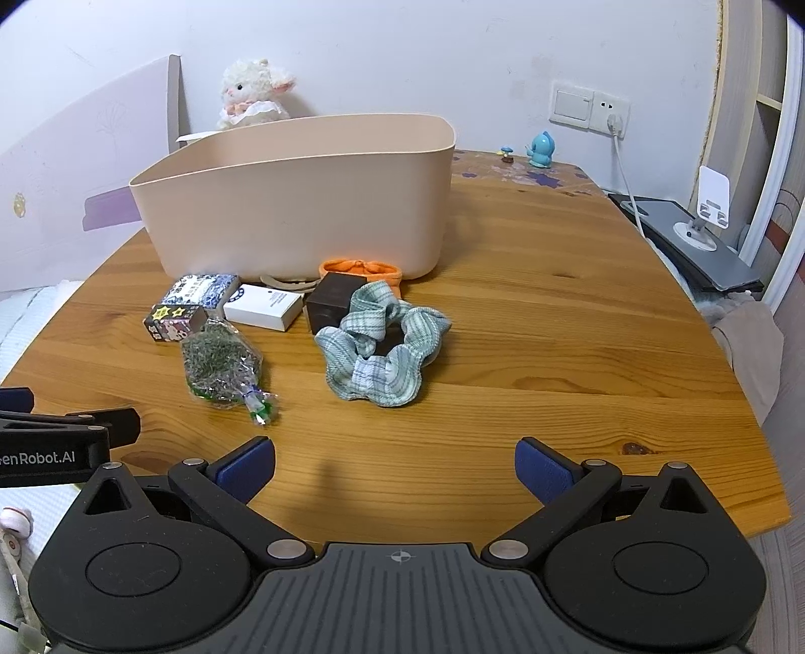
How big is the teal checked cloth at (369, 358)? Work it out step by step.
Actual size ≈ 7.6 cm
Endpoints: (346, 399), (402, 300)
Size in the image = √((402 - 346)² + (399 - 300)²) = 114 px
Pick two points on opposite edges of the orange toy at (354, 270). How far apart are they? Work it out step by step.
Actual size ≈ 6.3 cm
Endpoints: (324, 262), (399, 282)
Size in the image = √((399 - 324)² + (282 - 262)²) = 78 px
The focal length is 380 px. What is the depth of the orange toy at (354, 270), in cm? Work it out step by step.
Distance = focal length × actual size / size in the image = 380 × 6.3 / 78 = 30.7 cm
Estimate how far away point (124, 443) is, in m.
0.148
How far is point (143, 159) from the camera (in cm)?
62.9
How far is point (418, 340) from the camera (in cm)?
22.5
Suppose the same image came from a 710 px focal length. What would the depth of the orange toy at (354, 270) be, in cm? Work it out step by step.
Distance = focal length × actual size / size in the image = 710 × 6.3 / 78 = 57.3 cm
